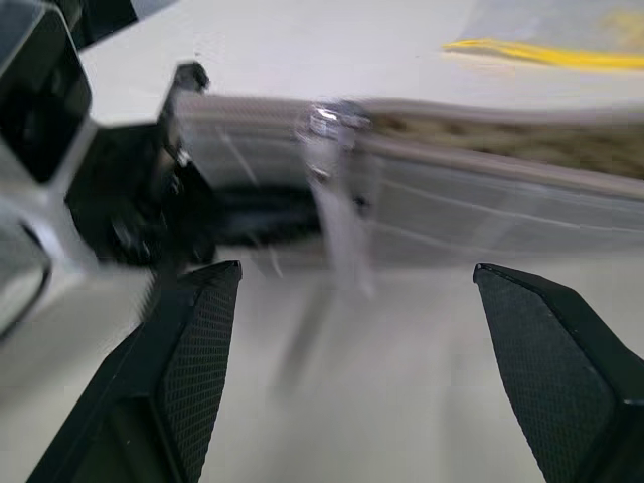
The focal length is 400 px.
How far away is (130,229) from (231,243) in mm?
35

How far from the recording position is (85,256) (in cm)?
14.5

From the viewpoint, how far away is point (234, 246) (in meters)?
0.15

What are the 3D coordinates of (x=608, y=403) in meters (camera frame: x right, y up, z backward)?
(0.043, -0.024, -0.058)

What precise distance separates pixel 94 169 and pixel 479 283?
0.12 m

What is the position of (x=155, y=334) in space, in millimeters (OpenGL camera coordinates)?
(-27, -16, -66)

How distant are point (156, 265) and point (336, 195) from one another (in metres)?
0.08

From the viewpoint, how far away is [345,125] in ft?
0.32

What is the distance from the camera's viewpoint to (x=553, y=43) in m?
0.36

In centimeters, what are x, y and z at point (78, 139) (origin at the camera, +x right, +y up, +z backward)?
(-7.9, 3.4, -13.1)

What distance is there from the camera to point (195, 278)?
0.08 meters

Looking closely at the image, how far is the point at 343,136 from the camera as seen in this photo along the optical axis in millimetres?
98

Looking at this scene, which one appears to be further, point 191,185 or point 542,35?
point 542,35

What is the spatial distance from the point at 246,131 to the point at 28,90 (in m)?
0.06

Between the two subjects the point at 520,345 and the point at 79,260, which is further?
the point at 79,260

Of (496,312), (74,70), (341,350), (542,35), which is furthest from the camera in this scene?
(542,35)

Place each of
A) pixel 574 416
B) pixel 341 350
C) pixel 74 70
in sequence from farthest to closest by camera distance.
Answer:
pixel 341 350 → pixel 74 70 → pixel 574 416

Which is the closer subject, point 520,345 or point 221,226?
point 520,345

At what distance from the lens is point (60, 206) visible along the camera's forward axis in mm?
124

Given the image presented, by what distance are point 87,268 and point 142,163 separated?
0.169ft

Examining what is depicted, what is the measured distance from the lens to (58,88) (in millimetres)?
118

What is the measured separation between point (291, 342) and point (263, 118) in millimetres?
136

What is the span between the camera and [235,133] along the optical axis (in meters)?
0.11
